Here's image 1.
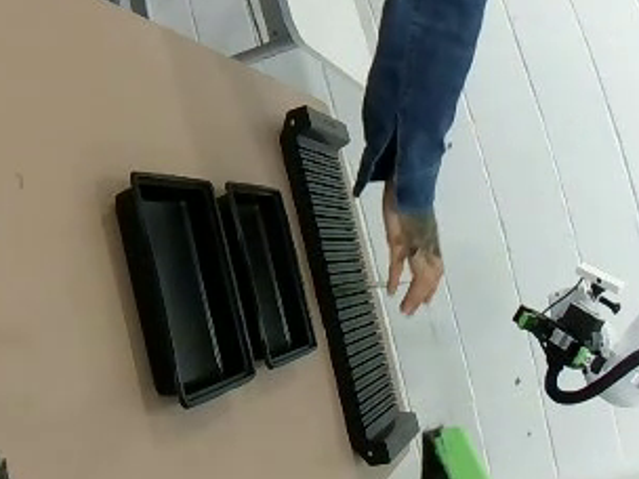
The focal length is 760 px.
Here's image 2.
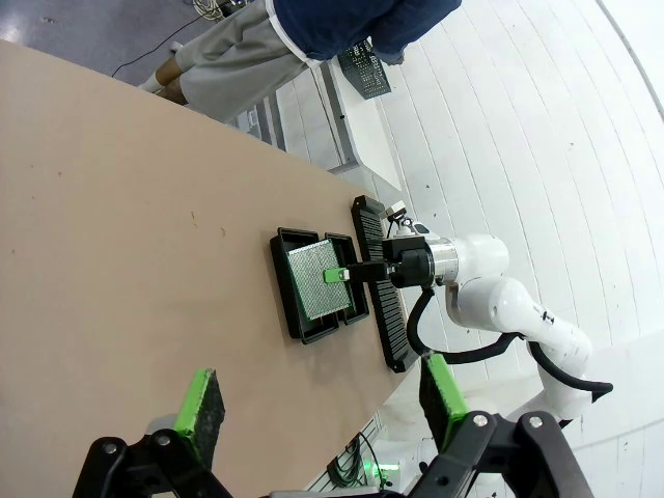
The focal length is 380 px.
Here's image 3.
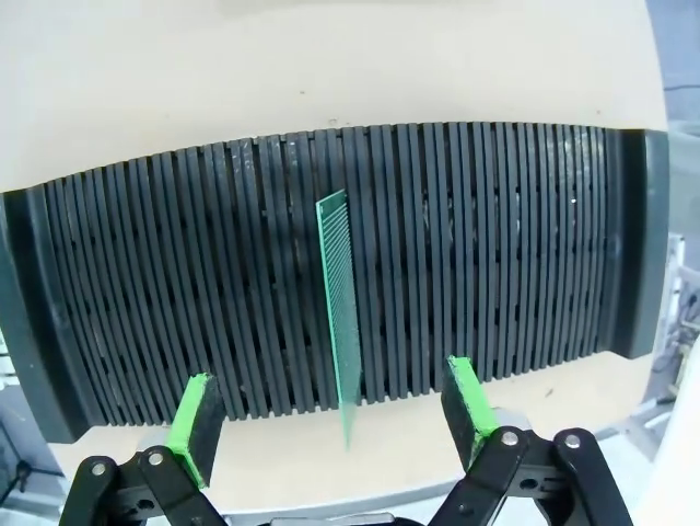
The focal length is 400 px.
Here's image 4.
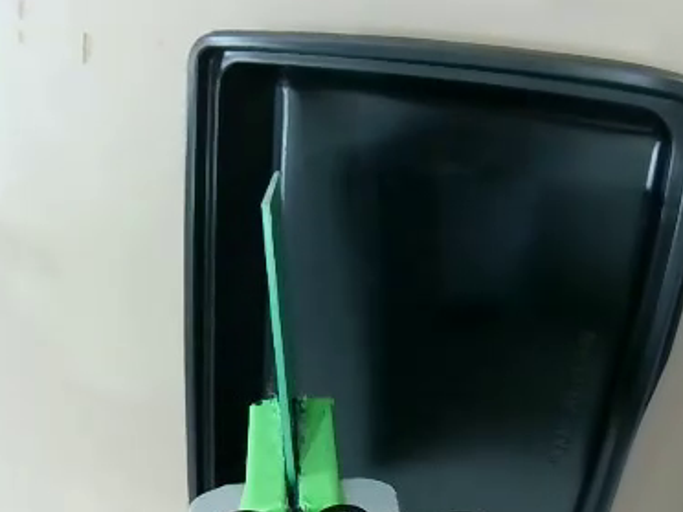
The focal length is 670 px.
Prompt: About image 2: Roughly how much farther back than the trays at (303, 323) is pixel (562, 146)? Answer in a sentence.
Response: With the trays at (303, 323) set to zero depth, pixel (562, 146) sits at 1146 millimeters.

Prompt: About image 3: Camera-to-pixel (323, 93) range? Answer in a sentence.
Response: Pixel (323, 93) lies at roughly 231 millimeters from the camera.

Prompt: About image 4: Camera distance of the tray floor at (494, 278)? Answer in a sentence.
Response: The distance from the camera to the tray floor at (494, 278) comes out to 181 millimeters.

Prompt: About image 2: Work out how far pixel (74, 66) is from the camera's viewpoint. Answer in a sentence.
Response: Along the camera's viewing axis, pixel (74, 66) is 314 millimeters out.

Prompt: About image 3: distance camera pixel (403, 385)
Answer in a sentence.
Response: From where the picture was taken, pixel (403, 385) is about 263 millimeters away.

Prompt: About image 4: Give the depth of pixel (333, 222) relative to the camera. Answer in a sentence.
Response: The z-distance from the camera to pixel (333, 222) is 205 millimeters.

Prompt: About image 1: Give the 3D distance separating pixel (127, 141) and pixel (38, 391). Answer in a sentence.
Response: distance from pixel (127, 141) to pixel (38, 391) is roughly 256 millimeters

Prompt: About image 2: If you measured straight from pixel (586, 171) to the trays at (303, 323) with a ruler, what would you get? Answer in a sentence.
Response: In the real scene, pixel (586, 171) and the trays at (303, 323) are separated by 1875 millimeters, point to point.

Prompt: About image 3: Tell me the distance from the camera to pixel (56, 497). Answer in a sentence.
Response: The estimated depth of pixel (56, 497) from the camera is 1234 millimeters.

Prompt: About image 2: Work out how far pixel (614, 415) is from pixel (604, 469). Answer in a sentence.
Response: As the crow flies, pixel (614, 415) to pixel (604, 469) is 336 millimeters.

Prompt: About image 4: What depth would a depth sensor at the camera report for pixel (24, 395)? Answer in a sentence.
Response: The estimated depth of pixel (24, 395) from the camera is 348 millimeters.

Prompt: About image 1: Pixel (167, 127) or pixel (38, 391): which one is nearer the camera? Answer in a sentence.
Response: Looking at pixel (167, 127) and pixel (38, 391), what sits nearer the lens is pixel (38, 391).

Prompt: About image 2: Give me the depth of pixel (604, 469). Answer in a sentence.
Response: The distance between the lens and pixel (604, 469) is 1425 millimeters.

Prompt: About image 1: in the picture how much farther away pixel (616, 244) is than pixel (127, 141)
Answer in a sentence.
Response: Pixel (616, 244) sits deeper in the scene than pixel (127, 141), by 1297 millimeters.

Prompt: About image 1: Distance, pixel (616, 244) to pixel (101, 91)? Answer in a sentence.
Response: Going straight from pixel (616, 244) to pixel (101, 91) covers 1647 millimeters.

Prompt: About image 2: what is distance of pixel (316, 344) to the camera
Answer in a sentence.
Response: Pixel (316, 344) is at a depth of 651 millimeters.

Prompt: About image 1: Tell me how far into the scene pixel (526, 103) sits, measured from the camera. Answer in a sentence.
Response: Looking through the camera, pixel (526, 103) is about 2034 millimeters away.

